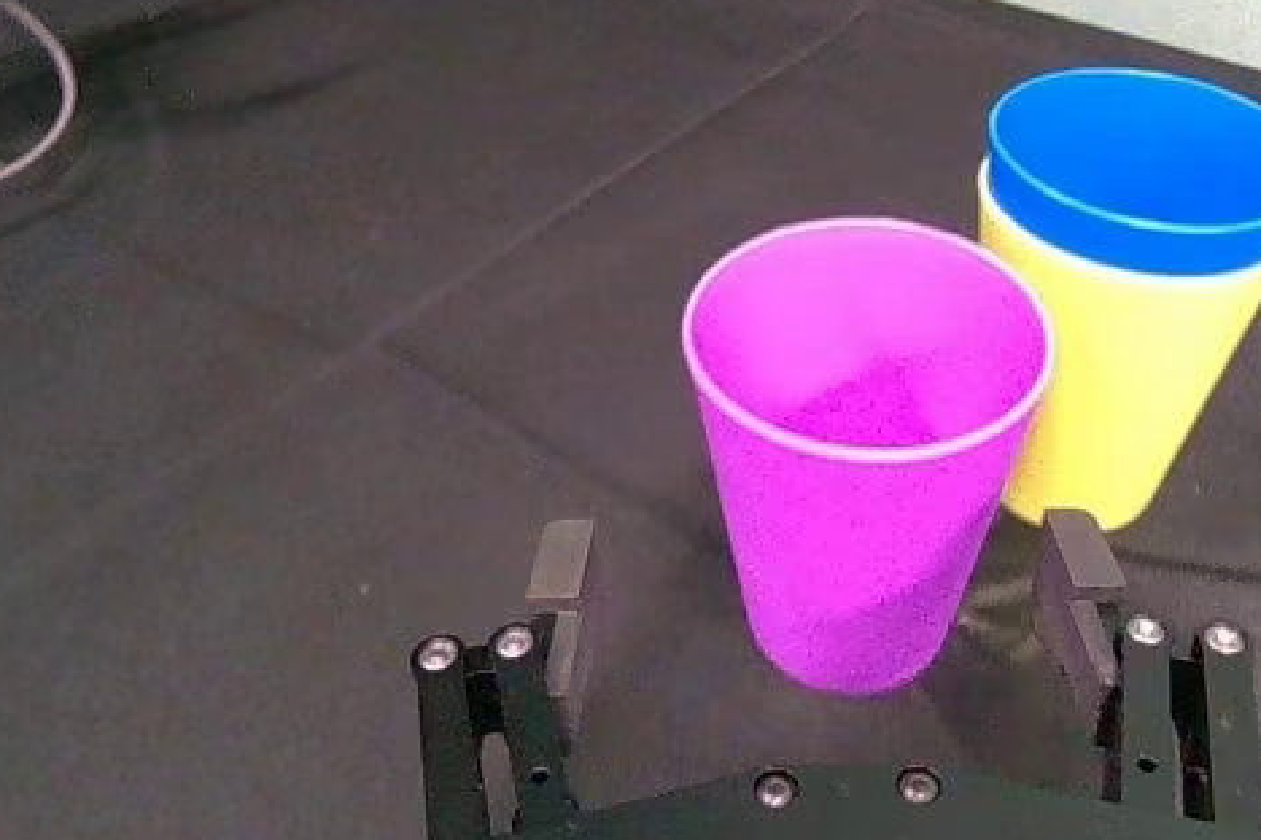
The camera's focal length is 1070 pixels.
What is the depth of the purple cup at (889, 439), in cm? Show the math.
Actual size ≈ 8.9 cm
Endpoints: (838, 220), (939, 647)
Size in pixels = √((939 − 838)² + (647 − 220)²) = 439 px
Distance = focal length × actual size ÷ size in pixels = 1070 × 8.9 ÷ 439 = 21.7 cm
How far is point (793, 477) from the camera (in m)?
0.17
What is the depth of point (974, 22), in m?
0.48
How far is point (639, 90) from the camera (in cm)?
43.0
